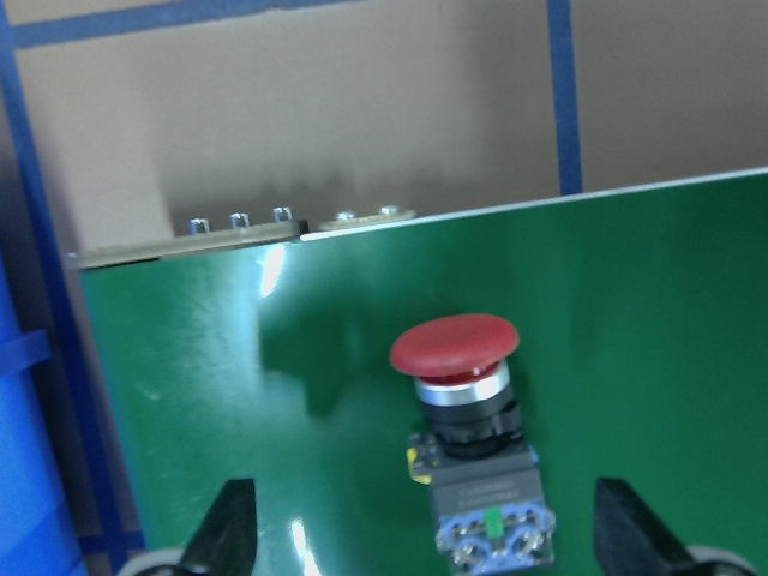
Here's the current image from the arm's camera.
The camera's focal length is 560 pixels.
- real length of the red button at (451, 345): 0.043 meters
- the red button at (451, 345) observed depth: 0.178 meters
